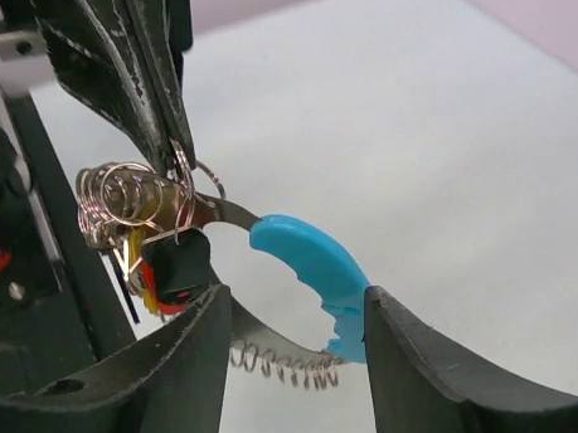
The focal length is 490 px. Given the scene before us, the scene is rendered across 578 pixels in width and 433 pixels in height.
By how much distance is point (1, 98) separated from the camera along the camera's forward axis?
691 millimetres

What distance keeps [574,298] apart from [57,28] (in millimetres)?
503

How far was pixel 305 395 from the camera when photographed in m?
0.43

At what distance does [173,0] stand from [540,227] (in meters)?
0.48

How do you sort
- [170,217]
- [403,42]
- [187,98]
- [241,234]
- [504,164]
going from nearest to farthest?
1. [170,217]
2. [241,234]
3. [504,164]
4. [187,98]
5. [403,42]

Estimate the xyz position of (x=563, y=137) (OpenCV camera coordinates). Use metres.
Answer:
(0.355, -0.102, 0.630)

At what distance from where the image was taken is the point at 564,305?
48.1 centimetres

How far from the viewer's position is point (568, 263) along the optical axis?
0.51 m

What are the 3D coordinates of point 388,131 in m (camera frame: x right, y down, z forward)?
(0.129, -0.110, 0.641)

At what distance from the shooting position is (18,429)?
4.3cm

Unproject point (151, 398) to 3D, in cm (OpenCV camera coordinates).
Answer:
(-2.0, 2.6, 7.0)

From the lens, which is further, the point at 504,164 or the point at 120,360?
the point at 504,164

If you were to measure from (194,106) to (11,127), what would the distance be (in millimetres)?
236

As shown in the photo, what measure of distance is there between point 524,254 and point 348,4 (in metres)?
0.53

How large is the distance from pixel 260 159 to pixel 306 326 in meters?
0.23

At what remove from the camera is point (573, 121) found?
0.65 meters

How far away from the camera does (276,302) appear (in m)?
0.49

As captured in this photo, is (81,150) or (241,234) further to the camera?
(81,150)

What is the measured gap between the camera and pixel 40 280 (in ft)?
1.63

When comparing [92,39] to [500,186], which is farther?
[500,186]

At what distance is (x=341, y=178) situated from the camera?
0.59 meters

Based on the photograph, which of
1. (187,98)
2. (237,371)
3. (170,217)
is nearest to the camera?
(170,217)

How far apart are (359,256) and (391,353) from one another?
1.392 ft
